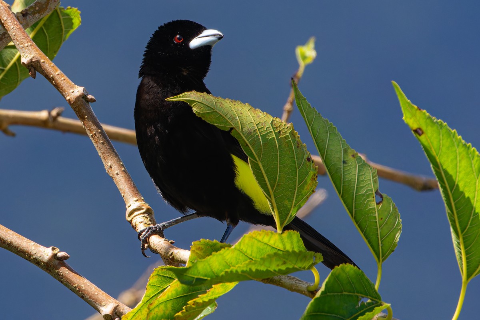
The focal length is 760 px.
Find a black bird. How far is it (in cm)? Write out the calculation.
Pixel: (199, 143)
Endpoints: (146, 49), (330, 267)
Apparent span = √((330 − 146)² + (267 − 49)²) = 285 px
True span ≈ 15.5 cm
Distance = focal length × true span / apparent span = 760 × 15.5 / 285 = 41.3 cm
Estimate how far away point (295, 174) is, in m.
0.261
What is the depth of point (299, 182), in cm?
26.2
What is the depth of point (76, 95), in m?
0.335
